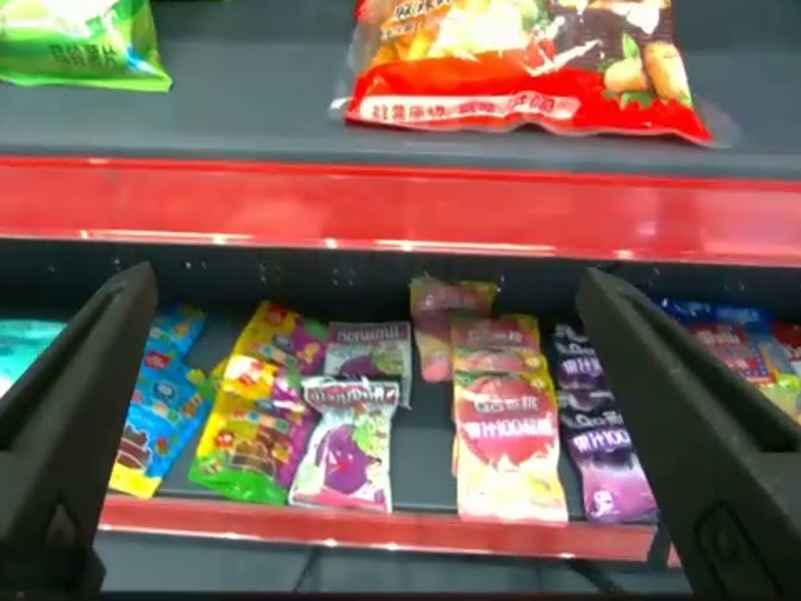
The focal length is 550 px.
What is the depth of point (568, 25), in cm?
26.0
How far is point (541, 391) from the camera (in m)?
0.62
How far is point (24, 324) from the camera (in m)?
0.71
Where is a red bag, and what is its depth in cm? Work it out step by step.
Position in the image: (531, 67)
Endpoints: (360, 55), (684, 72)
Span in pixels = sqrt((684 - 360)^2 + (72 - 55)^2) = 324 px
Real span: about 15.7 cm
Distance = focal length * real span / span in pixels = 550 * 15.7 / 324 = 26.7 cm
